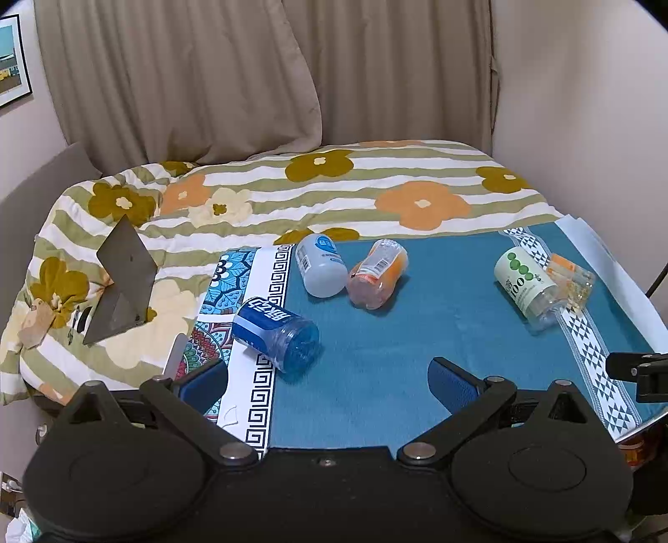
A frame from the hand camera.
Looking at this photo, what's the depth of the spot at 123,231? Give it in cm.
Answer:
71.5
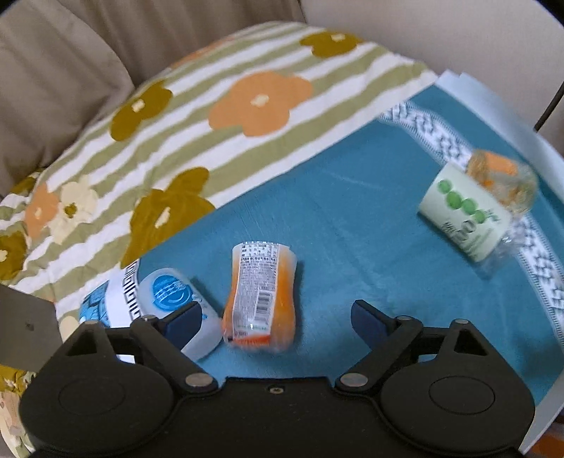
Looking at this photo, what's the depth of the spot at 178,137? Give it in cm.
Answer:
64.9
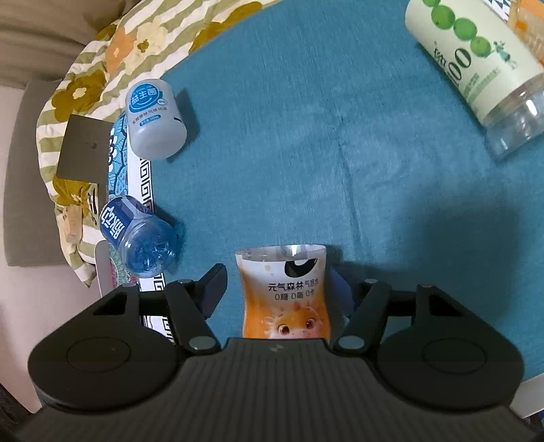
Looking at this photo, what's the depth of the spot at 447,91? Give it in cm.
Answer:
13.3
